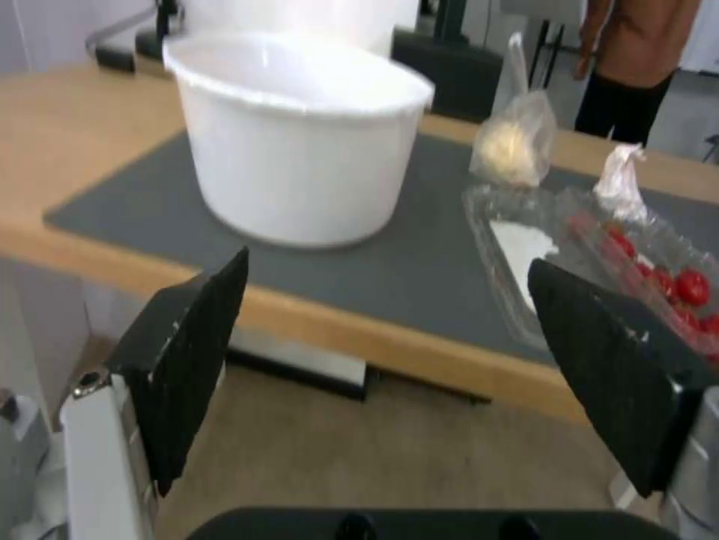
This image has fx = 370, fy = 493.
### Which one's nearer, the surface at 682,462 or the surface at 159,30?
the surface at 682,462

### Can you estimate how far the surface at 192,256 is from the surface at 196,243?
1.3 centimeters

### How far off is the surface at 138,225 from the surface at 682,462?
31.5 centimeters

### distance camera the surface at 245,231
28.6 centimeters

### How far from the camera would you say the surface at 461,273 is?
30.7 centimeters

